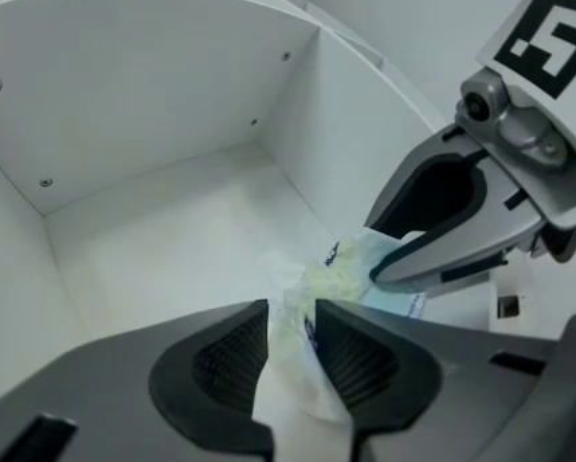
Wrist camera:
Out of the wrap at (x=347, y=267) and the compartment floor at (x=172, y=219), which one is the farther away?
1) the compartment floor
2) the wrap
1)
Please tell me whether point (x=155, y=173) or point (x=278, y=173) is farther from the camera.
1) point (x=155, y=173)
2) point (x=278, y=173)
2)
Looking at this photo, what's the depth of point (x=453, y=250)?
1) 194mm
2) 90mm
2)
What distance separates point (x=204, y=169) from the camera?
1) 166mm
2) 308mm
2)
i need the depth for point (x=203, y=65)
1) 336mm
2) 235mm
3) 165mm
3)
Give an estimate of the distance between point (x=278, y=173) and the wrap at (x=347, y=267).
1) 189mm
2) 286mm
2)
